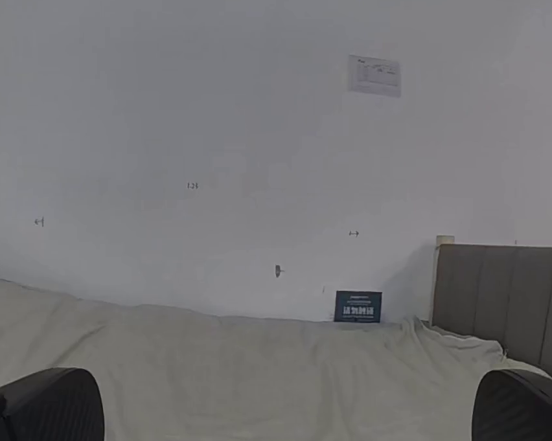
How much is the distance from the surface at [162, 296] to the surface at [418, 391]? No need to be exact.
~1.0 m

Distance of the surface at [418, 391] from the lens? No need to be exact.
Close to 0.6 m.

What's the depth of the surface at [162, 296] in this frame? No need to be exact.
Around 1.3 m.

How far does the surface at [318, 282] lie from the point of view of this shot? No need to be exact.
It's about 1.3 m away.

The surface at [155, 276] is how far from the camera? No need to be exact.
It's roughly 1.3 m from the lens.

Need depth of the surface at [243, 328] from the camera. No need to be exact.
About 1.1 m from the camera.

